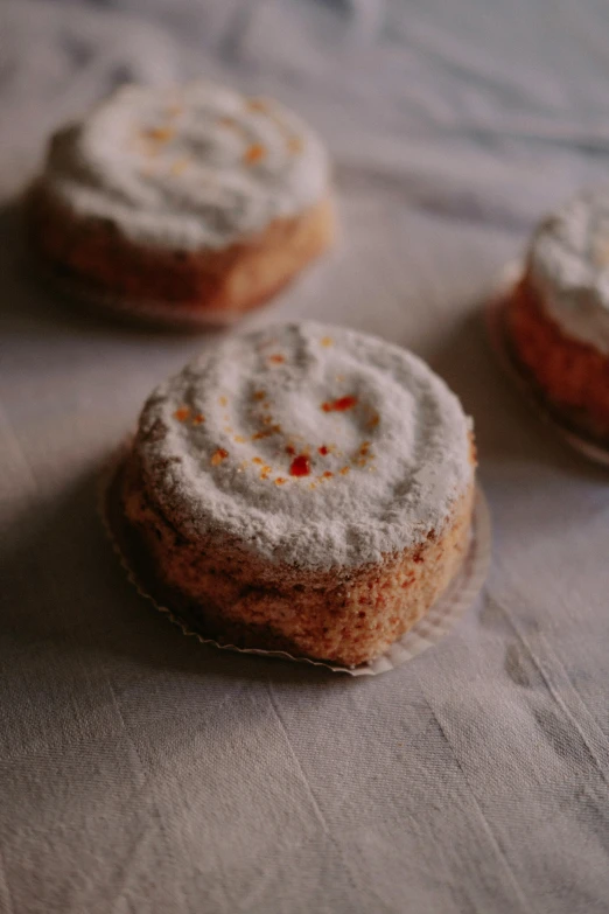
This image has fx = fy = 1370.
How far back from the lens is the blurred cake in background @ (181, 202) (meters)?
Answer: 0.368 meters, roughly.
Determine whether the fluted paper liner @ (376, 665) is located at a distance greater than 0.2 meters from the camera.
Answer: Yes.
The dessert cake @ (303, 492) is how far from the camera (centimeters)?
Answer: Roughly 28.9 centimeters.
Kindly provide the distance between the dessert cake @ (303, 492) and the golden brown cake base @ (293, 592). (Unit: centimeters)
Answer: It comes to 2.2 centimeters.
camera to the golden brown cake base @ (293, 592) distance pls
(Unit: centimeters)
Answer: Somewhere near 28.3 centimeters.
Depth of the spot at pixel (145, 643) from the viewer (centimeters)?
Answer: Roughly 29.7 centimeters.
